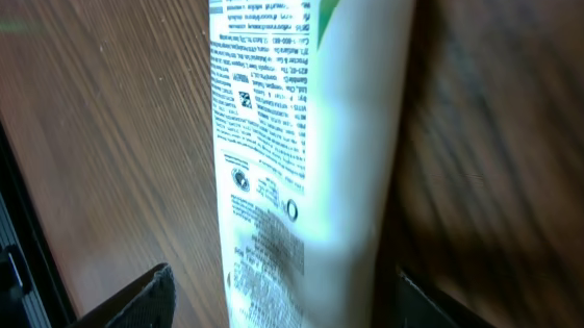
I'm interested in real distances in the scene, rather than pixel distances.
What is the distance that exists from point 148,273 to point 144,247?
141mm

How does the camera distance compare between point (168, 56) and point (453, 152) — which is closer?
point (453, 152)

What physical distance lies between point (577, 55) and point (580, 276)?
0.054 m

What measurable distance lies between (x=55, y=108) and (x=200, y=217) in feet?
0.562

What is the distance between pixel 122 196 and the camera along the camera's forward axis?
0.709 ft

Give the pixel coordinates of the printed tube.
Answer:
(304,130)

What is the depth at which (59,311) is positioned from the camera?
12.36 inches

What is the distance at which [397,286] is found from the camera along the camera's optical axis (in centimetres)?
9.0

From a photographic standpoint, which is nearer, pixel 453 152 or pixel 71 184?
pixel 453 152

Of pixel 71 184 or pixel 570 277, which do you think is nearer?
pixel 570 277

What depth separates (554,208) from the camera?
0.287ft

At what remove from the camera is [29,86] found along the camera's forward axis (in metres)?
0.273

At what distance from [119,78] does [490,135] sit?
18.7 centimetres

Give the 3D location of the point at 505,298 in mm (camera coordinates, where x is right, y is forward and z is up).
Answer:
(61, 98, -38)

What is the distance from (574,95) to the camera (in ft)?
0.266

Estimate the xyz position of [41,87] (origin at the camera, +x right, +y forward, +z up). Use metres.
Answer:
(-0.200, 0.259, 0.061)

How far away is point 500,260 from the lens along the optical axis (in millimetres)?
97

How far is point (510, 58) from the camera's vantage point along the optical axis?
87mm
